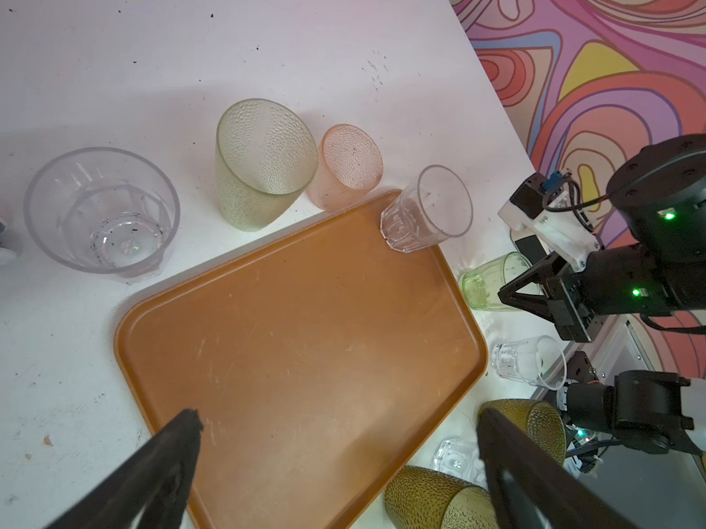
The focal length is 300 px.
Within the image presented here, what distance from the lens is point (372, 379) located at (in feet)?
1.138

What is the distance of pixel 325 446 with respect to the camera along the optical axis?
0.305m

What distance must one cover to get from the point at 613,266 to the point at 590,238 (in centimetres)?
3.6

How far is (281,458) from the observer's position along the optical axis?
0.928 feet

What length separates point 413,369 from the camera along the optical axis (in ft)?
1.237

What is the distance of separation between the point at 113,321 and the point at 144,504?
0.768ft

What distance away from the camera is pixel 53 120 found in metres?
0.253

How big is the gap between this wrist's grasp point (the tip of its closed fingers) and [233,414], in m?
0.221

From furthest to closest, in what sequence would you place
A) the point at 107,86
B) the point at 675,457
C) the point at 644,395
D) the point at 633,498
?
the point at 675,457 → the point at 633,498 → the point at 644,395 → the point at 107,86

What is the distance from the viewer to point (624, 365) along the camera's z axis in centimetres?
61.2

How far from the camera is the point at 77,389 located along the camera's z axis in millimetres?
225

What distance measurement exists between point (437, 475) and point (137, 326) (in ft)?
1.018

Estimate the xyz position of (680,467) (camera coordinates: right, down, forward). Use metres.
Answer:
(0.644, 0.376, 0.624)

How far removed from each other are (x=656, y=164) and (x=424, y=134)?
12.72 inches

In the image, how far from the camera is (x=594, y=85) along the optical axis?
0.563 m

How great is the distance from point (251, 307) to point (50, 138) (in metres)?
0.227

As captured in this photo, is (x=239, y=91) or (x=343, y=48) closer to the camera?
(x=239, y=91)

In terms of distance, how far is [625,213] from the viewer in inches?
8.69

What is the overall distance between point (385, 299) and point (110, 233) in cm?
29.6

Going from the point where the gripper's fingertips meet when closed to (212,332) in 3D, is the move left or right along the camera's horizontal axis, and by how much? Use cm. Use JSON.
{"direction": "left", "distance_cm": 12.9}

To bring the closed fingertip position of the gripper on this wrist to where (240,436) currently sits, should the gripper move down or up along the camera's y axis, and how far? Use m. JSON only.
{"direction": "down", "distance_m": 0.099}

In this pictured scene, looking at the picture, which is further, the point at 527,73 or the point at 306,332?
the point at 527,73

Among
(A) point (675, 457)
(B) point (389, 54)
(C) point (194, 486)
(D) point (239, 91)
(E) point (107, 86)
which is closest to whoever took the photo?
(C) point (194, 486)

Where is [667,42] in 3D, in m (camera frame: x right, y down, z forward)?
(0.491, -0.326, 0.484)

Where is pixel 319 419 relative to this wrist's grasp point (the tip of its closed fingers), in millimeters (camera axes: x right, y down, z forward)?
(-30, 101, 213)

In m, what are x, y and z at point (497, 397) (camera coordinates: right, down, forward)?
(0.205, 0.178, 0.439)

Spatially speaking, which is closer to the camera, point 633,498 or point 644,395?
point 644,395
